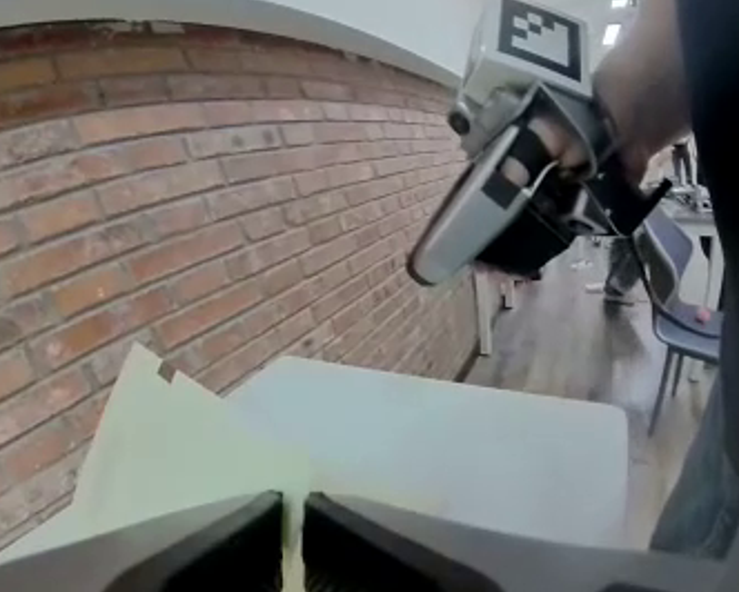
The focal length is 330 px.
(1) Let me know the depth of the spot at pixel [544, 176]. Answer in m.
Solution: About 0.215m.
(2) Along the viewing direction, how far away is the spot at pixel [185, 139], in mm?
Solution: About 516mm.
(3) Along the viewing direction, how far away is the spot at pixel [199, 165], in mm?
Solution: About 540mm.
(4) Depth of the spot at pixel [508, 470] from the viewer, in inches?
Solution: About 13.4in.
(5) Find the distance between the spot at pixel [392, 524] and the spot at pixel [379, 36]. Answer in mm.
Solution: About 1074mm.
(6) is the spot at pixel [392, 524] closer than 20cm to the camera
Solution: Yes.
